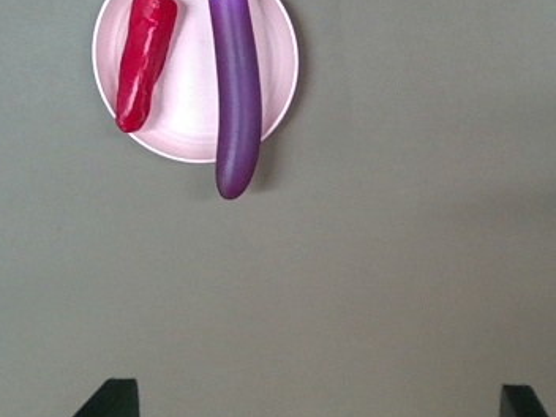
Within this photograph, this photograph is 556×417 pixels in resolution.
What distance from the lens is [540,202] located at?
0.599 metres

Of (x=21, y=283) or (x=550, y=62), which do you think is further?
(x=21, y=283)

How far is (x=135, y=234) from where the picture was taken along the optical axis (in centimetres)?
67.1

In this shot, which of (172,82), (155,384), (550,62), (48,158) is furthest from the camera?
(155,384)

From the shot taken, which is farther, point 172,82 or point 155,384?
point 155,384

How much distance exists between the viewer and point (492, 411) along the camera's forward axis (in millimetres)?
660

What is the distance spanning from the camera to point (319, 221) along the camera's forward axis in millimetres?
638

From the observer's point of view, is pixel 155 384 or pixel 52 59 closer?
pixel 52 59

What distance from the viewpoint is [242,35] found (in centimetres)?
53.9

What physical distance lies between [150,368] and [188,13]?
0.384 m

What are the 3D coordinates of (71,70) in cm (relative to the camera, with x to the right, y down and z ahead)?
(-20.4, -13.9, 63.8)

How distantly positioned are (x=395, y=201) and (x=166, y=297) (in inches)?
10.52

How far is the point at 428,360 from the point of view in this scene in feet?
2.155

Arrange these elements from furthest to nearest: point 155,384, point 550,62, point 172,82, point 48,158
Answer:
1. point 155,384
2. point 48,158
3. point 172,82
4. point 550,62

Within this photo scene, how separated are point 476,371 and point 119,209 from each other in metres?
0.420

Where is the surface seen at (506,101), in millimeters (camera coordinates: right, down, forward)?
(225, -106, 580)

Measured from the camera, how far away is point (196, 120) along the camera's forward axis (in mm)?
625

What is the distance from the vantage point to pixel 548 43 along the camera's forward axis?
1.841 ft

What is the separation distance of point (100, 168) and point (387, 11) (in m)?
0.333

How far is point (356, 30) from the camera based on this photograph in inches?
23.11

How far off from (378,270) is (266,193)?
14.3 centimetres

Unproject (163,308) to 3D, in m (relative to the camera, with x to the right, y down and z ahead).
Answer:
(-0.121, 0.108, 0.686)

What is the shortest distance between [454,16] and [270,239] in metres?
0.291
